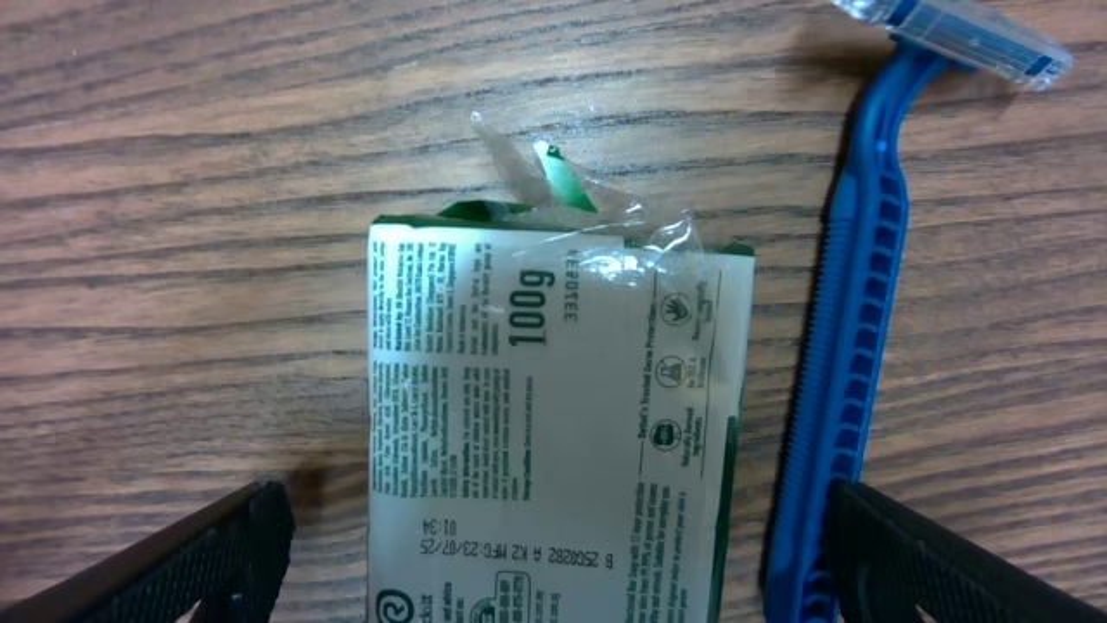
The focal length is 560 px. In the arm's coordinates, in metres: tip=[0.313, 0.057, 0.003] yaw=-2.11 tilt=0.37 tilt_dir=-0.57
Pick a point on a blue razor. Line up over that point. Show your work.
Blue razor: at (952, 33)
Where the gripper would land: (547, 515)
Error right in the picture ≈ 0.069 m
Error up in the picture ≈ 0.083 m
Picture right, in the arm's axes = (cos(yaw), sin(yaw)) = (cos(-2.11), sin(-2.11)) = (-0.513, -0.858)
Picture up, in the arm's axes = (-sin(yaw), cos(yaw)) = (0.858, -0.513)
Move = error right × picture right + error up × picture up = 0.069 × (-0.513, -0.858) + 0.083 × (0.858, -0.513) = (0.036, -0.102) m
New position = tip + move = (0.313, 0.057) + (0.036, -0.102) = (0.349, -0.045) m
Length of the move = √(0.036² + (-0.102)²) = 0.108 m
Lined up to begin with (within 0.02 m)? 0.108 ≥ 0.02, so no
